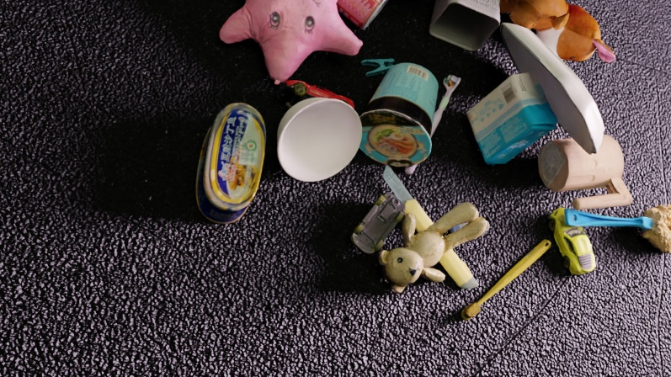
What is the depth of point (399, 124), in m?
1.026
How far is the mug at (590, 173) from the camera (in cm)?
117.8
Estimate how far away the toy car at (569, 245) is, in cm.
115.2
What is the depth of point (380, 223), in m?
1.001
